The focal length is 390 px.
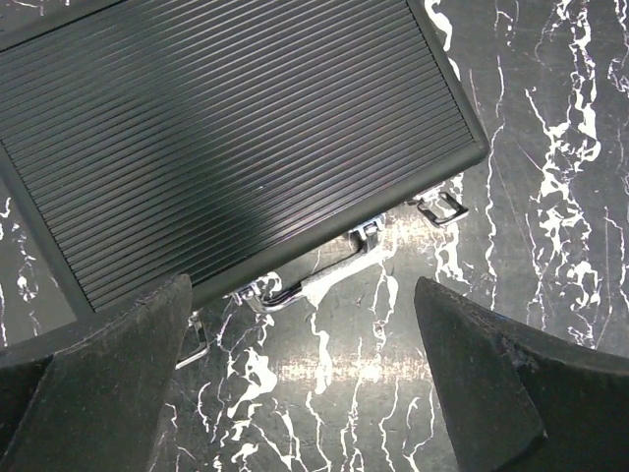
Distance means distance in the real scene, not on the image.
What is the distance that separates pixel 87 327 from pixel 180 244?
155mm

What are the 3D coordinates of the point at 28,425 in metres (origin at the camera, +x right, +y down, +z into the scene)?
(-0.046, 0.031, 0.063)

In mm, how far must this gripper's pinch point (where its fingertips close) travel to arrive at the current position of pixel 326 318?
178

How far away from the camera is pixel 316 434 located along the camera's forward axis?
32.0 centimetres

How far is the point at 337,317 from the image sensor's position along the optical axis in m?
0.321

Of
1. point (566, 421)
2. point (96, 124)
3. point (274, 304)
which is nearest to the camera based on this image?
point (566, 421)

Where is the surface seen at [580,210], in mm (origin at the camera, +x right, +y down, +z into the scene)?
(250, -26, 348)

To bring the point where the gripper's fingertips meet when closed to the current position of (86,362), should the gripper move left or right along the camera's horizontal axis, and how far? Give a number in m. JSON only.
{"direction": "left", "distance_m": 0.044}

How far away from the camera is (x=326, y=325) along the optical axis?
0.320 metres

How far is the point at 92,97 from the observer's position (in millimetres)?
235

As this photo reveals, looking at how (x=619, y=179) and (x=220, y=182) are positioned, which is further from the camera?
(x=619, y=179)

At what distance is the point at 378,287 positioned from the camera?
12.80 inches

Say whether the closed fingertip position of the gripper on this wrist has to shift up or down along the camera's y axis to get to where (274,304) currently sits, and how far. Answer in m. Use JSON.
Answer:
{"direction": "down", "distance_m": 0.034}

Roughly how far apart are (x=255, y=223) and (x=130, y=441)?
6.41 inches

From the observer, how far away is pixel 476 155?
0.879 ft

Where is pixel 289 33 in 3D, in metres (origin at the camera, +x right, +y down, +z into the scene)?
(-0.012, -0.134, 0.251)

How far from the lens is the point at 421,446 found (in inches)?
13.04

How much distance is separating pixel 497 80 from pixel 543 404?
1.120ft

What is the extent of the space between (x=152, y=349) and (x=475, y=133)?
0.248m

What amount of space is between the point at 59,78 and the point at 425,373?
34.6 centimetres

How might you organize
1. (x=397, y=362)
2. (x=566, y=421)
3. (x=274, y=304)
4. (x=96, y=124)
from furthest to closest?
(x=397, y=362) > (x=274, y=304) > (x=96, y=124) > (x=566, y=421)

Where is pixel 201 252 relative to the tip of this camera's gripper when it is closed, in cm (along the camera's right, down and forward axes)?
(-6.5, -1.0, 9.4)

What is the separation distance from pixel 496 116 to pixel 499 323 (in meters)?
0.297

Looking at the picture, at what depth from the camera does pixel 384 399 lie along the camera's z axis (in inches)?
12.86

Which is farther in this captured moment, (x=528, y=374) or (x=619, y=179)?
(x=619, y=179)

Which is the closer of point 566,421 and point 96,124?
point 566,421

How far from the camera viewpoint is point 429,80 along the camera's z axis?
0.263m
